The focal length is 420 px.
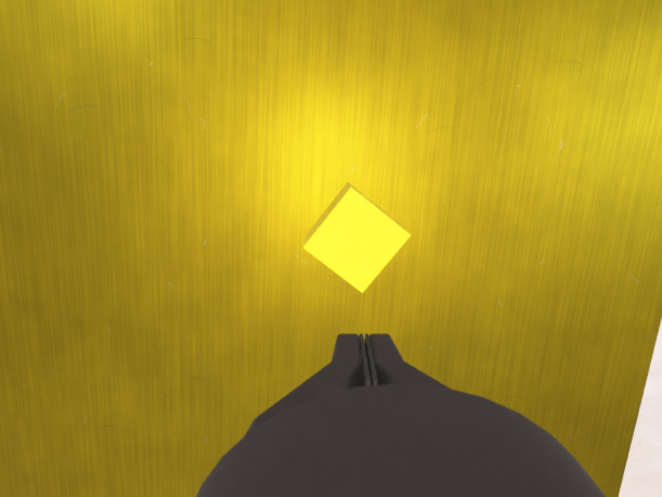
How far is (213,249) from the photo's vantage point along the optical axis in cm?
26.4

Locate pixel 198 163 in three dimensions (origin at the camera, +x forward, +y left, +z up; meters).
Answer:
(0.252, 0.079, 0.051)

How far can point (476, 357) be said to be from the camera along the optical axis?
0.281m

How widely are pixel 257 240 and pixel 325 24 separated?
0.428 ft

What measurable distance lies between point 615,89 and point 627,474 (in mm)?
1509

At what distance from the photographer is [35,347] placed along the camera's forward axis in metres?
0.278

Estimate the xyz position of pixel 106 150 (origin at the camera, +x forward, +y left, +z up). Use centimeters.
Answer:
(25.0, 13.4, 5.9)

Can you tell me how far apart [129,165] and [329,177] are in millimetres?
121

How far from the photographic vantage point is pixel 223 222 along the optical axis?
10.24 inches

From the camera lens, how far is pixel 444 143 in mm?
250

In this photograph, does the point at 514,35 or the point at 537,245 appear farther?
the point at 537,245

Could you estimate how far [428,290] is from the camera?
10.64 inches

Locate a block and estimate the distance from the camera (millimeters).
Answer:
[354,238], 221 millimeters

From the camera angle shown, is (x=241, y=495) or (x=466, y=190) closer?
(x=241, y=495)

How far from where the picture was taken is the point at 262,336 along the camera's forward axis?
0.277m

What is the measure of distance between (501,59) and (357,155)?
97 mm

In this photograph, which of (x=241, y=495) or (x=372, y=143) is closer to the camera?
(x=241, y=495)

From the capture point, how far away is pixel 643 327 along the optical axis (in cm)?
27.6
